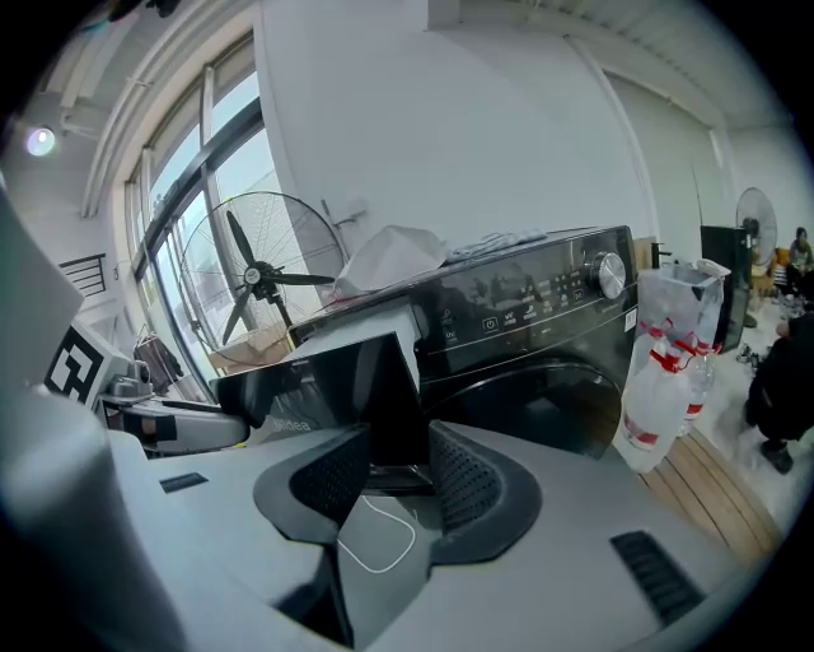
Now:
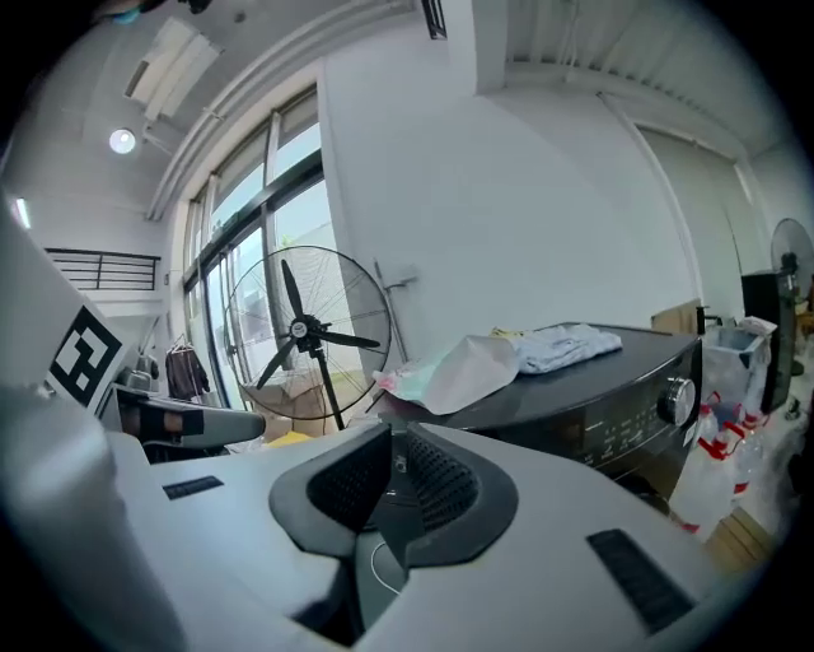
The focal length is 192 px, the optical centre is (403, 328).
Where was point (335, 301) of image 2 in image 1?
[284, 243]
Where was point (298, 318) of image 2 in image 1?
[250, 266]
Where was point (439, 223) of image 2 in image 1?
[385, 155]
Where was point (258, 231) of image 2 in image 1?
[201, 194]
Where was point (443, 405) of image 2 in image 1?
[369, 284]
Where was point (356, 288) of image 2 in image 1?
[305, 228]
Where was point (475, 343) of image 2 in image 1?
[398, 233]
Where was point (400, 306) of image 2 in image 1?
[351, 240]
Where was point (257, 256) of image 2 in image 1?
[203, 220]
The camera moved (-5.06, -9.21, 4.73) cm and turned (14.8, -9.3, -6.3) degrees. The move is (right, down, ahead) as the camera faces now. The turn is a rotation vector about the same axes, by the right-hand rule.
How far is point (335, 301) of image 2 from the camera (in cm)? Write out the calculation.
Same point in image 1: (284, 243)
Lens distortion: too large to triangulate
Depth by eye ≈ 91.4 cm
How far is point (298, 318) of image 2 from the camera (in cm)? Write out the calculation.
Same point in image 1: (250, 266)
Lens distortion: too large to triangulate
Depth by eye ≈ 75.4 cm
